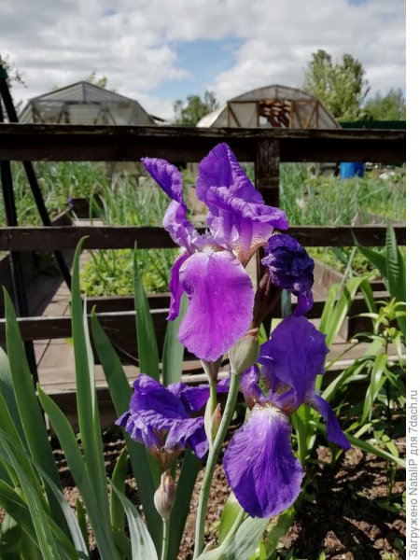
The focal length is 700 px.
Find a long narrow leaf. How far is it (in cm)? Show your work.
Position in the image: (88, 398)
Edge pixels: (79, 241), (107, 529)
Size in pixels = sqrt((107 - 79)^2 + (529 - 241)^2) = 289 px
Physical size ≈ 40.0 cm
Depth = focal length * physical size / size in pixels = 700 * 40.0 / 289 = 96.9 cm
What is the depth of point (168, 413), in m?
0.860
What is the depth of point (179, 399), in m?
0.874
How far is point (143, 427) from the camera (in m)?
0.845
